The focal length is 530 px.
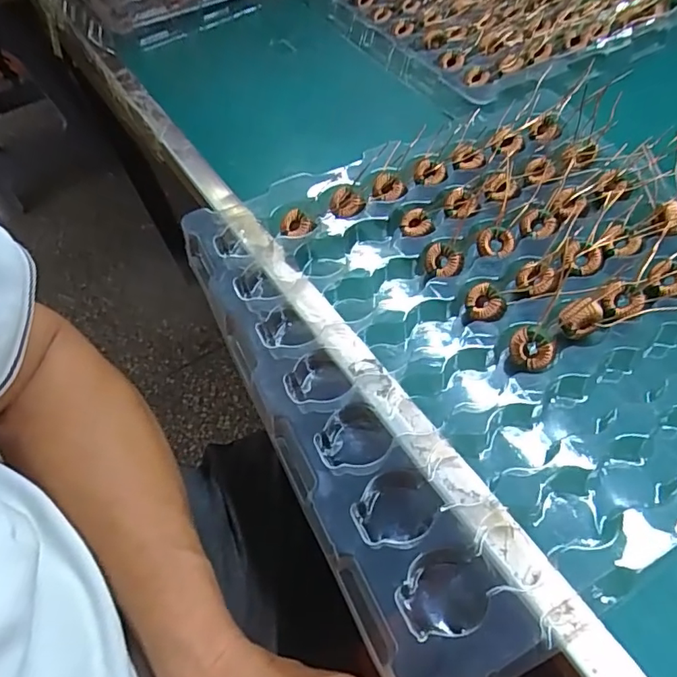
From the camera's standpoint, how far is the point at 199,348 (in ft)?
3.992

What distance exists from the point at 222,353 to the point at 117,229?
53.7 cm

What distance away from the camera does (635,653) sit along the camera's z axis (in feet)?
0.651

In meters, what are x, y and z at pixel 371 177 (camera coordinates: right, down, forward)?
(0.023, -0.109, 0.351)

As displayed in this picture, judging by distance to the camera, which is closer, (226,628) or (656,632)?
(656,632)

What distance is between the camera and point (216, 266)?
32.4cm

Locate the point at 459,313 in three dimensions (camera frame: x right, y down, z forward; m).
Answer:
(0.068, -0.014, 0.291)

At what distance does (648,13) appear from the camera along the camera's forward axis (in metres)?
0.448

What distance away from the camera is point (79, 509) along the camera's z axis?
300 millimetres

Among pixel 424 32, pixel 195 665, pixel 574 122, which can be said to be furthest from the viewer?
pixel 424 32

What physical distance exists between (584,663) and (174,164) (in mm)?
395

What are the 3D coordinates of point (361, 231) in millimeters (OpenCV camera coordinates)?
(15, -68, 334)

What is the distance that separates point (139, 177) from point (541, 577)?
111.5 centimetres

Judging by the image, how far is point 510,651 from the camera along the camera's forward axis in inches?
7.32

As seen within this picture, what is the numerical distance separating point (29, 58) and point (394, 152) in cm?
133.6

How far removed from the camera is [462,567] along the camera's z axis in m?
0.220

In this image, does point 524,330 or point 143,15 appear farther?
point 143,15

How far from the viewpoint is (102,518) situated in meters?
0.296

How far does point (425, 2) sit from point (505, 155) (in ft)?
0.824

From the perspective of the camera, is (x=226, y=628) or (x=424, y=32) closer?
(x=226, y=628)

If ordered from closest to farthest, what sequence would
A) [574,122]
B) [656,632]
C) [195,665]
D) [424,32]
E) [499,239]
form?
[656,632]
[195,665]
[499,239]
[574,122]
[424,32]

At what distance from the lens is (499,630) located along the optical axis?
0.631 ft

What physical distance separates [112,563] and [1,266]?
0.167m
